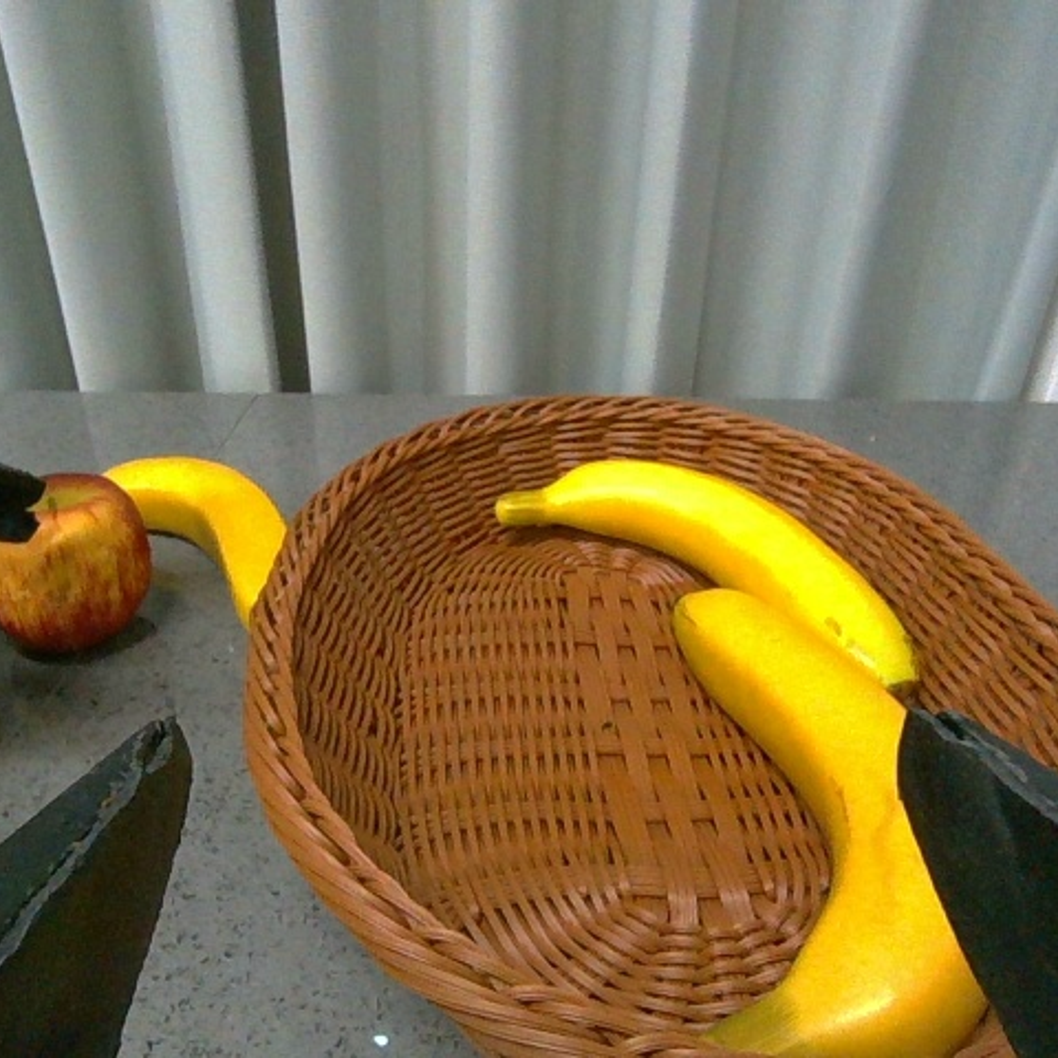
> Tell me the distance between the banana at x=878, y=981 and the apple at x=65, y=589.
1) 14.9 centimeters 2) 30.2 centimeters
2
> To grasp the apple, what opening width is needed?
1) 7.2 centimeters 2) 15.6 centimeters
1
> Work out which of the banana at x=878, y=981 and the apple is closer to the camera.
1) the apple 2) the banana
2
